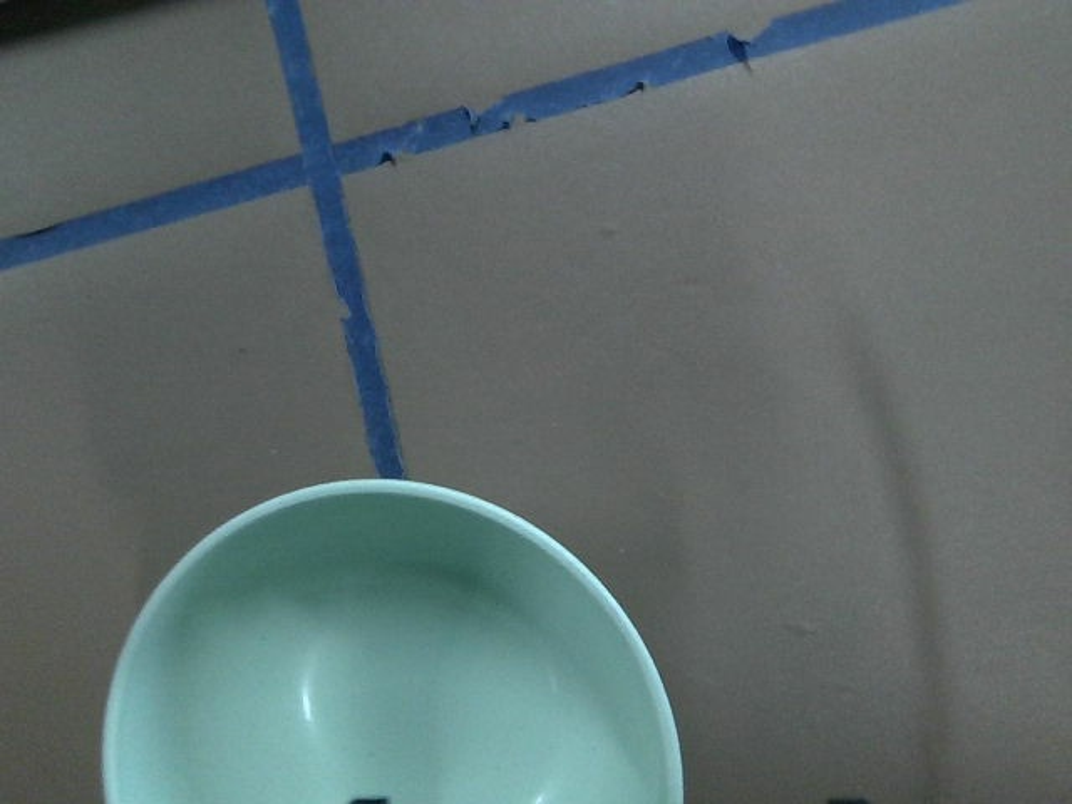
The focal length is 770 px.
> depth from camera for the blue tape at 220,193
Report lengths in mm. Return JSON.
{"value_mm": 237}
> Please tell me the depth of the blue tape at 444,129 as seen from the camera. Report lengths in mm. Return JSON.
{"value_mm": 229}
